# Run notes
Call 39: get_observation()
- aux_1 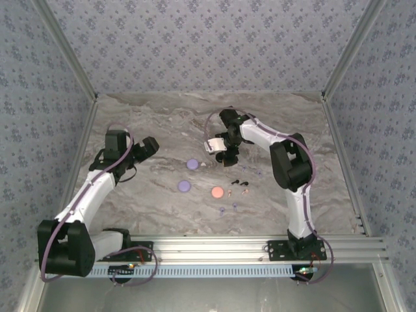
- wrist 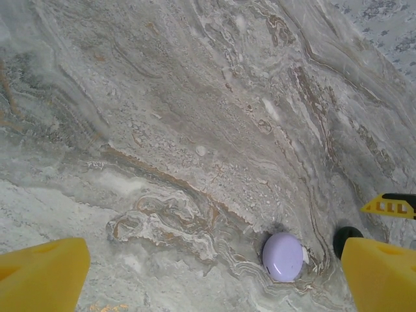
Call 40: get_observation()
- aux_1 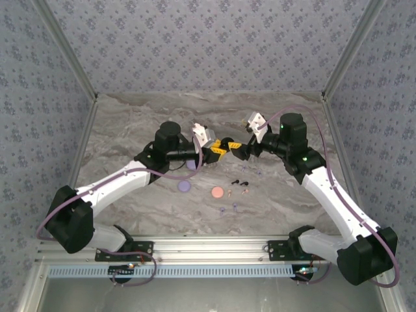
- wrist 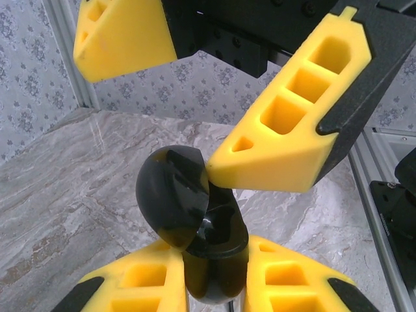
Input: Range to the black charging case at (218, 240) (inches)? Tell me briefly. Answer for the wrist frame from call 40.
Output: Its depth is about 3.0 inches.
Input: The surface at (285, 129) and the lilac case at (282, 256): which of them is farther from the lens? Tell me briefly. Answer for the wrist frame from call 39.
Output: The surface at (285, 129), by depth.
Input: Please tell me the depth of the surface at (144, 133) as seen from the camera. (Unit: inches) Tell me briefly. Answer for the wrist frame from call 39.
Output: It's roughly 8.8 inches from the lens.
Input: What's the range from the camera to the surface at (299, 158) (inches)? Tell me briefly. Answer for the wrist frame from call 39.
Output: Approximately 12.8 inches.
